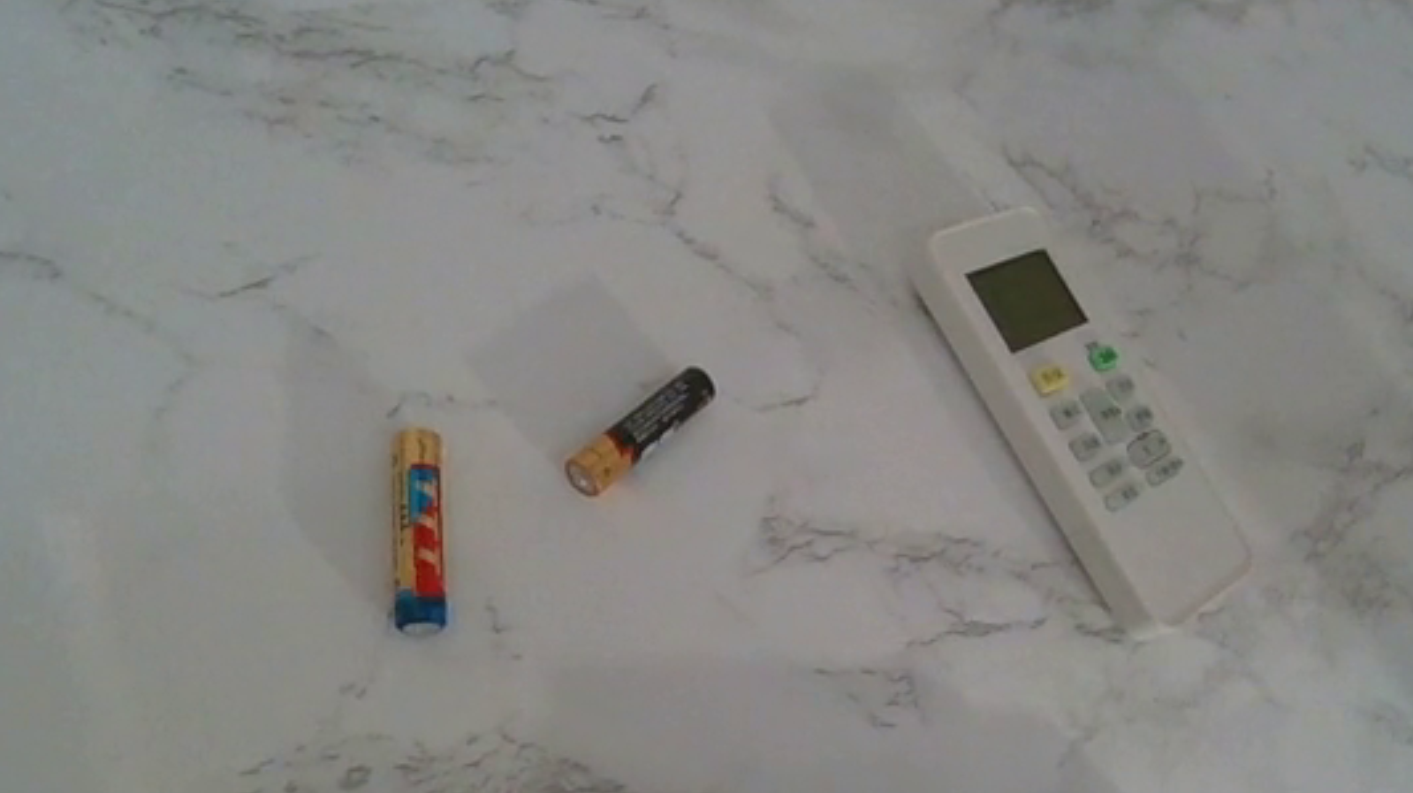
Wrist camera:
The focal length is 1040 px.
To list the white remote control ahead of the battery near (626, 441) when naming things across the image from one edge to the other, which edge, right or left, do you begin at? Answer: right
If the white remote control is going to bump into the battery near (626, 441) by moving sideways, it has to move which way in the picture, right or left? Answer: left
